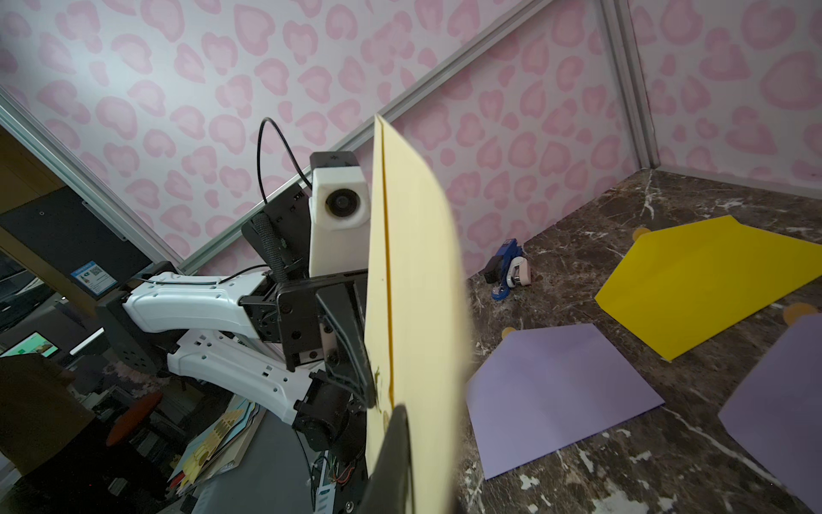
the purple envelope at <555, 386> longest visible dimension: 22.0 cm.
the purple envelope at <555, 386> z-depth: 39.4 cm.
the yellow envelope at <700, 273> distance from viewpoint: 39.3 cm.
